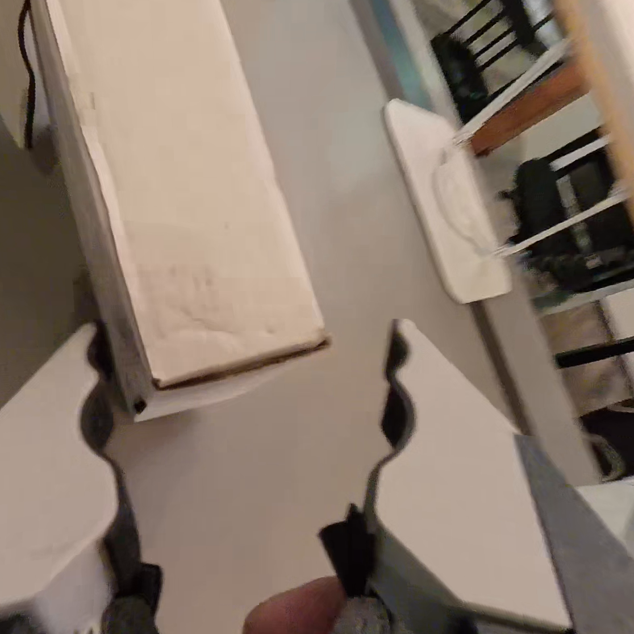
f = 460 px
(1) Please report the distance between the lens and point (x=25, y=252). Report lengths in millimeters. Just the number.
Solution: 190
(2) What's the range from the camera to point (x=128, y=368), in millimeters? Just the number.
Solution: 130
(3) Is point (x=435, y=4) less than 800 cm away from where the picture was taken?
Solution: yes
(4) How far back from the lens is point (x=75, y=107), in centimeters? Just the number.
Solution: 11.7
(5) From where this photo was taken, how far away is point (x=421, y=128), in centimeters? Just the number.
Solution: 56.5
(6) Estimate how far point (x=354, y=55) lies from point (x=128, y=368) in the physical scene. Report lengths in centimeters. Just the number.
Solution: 47.3
